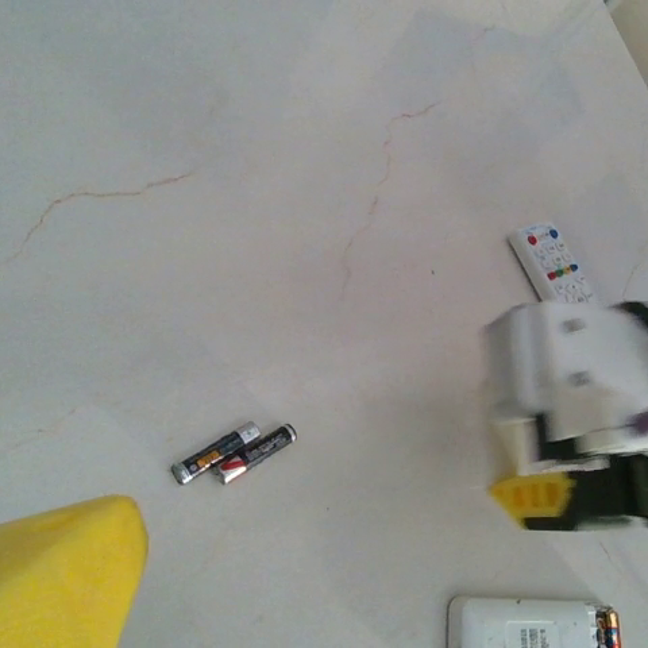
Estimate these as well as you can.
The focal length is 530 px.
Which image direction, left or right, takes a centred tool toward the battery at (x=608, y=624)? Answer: Right.
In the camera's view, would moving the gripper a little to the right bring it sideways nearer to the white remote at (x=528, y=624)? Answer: Yes.
